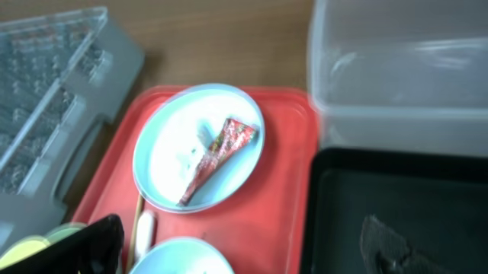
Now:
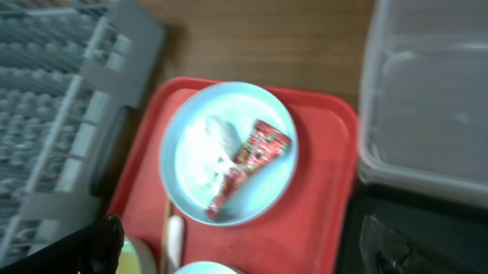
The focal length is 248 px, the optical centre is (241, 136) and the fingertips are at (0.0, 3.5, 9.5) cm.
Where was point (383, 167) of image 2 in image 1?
[334, 108]
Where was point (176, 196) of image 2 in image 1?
[148, 190]
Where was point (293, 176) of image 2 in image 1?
[261, 160]
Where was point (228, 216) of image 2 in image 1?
[199, 203]
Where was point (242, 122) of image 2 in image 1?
[215, 120]
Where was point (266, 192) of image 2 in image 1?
[236, 178]
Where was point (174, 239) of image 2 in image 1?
[144, 235]
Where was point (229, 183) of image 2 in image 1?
[202, 171]
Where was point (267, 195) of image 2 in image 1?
[237, 180]
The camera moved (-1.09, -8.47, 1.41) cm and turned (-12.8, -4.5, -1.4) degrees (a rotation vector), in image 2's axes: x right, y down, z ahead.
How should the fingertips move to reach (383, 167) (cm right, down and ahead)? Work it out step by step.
Match in image 1: (334, 108)
Lens distortion: small
Without the rotation = (334, 108) rotated by (12.8, 4.5, 1.4) degrees = (364, 50)
Parallax in y = 50 - 167 = -117 px
Pixels from centre = 50 - 136 = -86 px
Depth = (focal length * move down - pixels from centre * move ahead) / parallax = (248 * (-8.47) - (-86) * 1.41) / (-117) = (-2100.56 - (-121.26)) / (-117) = -1979.3 / (-117) = 16.9 cm
Right of the camera = (x - centre x) * depth / focal length = (383 - 241) * 16.9 / 248 = 9.7 cm
Down from the camera = (y - centre y) * depth / focal length = (167 - 136) * 16.9 / 248 = 2.1 cm
Offset = (right, down, depth) - fingertips = (9.7, 2.1, 16.9) - (0.0, 3.5, 9.5) = (9.7, -1.4, 7.4) cm
Would closing now pinch that exact spot? no
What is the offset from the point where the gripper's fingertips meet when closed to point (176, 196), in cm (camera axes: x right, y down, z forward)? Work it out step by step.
Match in image 1: (148, 190)
Lens distortion: small
Without the rotation = (148, 190) rotated by (12.8, 4.5, 1.4) degrees = (171, 131)
Parallax in y = 131 - 196 = -65 px
Pixels from centre = 131 - 136 = -5 px
Depth = (focal length * move down - pixels from centre * move ahead) / parallax = (248 * (-8.47) - (-5) * 1.41) / (-65) = (-2100.56 - (-7.05)) / (-65) = -2093.51 / (-65) = 32.2 cm
Right of the camera = (x - centre x) * depth / focal length = (176 - 241) * 32.2 / 248 = -8.4 cm
Down from the camera = (y - centre y) * depth / focal length = (196 - 136) * 32.2 / 248 = 7.8 cm
Offset = (right, down, depth) - fingertips = (-8.4, 7.8, 32.2) - (0.0, 3.5, 9.5) = (-8.4, 4.3, 22.7) cm
Would closing now pinch that exact spot? no
